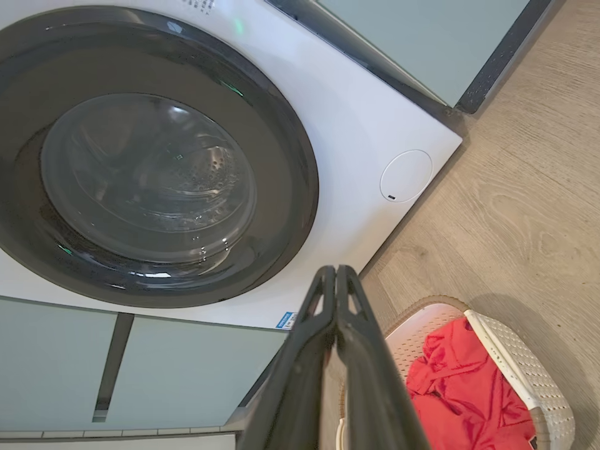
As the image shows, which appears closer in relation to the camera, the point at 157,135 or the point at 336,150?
the point at 157,135

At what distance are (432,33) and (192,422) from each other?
4.061 ft

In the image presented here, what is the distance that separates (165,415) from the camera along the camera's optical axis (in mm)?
968

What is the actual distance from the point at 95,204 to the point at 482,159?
67.9 cm

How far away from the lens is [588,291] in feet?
1.168

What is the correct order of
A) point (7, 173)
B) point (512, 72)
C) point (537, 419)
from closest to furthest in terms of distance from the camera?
point (537, 419) → point (7, 173) → point (512, 72)

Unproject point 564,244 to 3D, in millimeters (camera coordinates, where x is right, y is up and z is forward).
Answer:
(373, -27, 394)

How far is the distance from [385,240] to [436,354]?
1.062 ft

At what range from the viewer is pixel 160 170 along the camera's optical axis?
510mm

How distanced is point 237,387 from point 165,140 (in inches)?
31.00

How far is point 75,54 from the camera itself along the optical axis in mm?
365

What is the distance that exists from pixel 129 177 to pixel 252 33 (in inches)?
11.36

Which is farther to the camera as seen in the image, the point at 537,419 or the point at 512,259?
the point at 512,259

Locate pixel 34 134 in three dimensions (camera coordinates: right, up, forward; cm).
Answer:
(-34.7, 11.8, 42.5)

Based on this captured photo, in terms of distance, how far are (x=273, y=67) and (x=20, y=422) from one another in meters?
1.086

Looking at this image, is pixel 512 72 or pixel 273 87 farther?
pixel 512 72

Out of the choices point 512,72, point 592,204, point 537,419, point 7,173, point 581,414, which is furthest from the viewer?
point 512,72

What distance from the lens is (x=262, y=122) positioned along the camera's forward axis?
17.37 inches

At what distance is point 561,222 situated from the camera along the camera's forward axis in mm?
405

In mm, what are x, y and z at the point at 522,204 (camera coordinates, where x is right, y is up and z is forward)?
(360, 34, 462)

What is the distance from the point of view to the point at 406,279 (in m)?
0.640

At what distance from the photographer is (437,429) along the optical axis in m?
0.420

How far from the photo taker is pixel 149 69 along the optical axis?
1.267 ft
